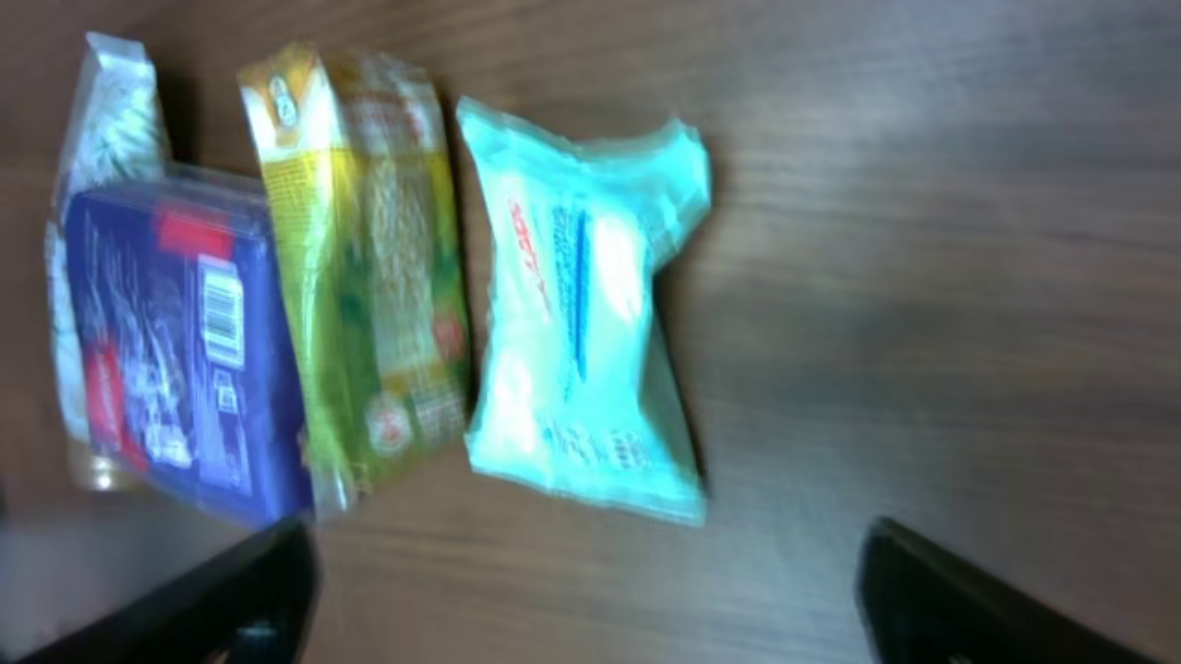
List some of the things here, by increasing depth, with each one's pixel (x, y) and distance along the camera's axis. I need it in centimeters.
- green yellow packet: [351, 148], 18.0 cm
- light blue packet: [580, 401], 18.8 cm
- dark blue box: [190, 369], 22.9 cm

